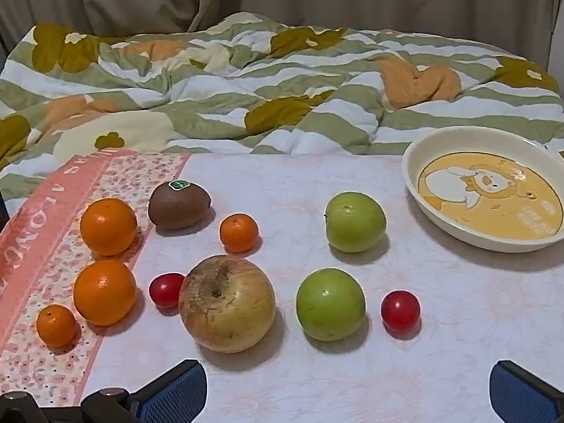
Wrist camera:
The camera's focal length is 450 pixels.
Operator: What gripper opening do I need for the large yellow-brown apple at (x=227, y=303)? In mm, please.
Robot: 73 mm
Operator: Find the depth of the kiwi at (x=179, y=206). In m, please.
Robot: 0.407 m
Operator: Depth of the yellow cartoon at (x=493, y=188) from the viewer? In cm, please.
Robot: 46.9 cm
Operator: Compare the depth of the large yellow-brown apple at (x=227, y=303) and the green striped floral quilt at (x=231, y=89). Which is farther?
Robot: the green striped floral quilt
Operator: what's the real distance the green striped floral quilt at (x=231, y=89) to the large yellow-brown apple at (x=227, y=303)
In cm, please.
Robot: 81.8 cm
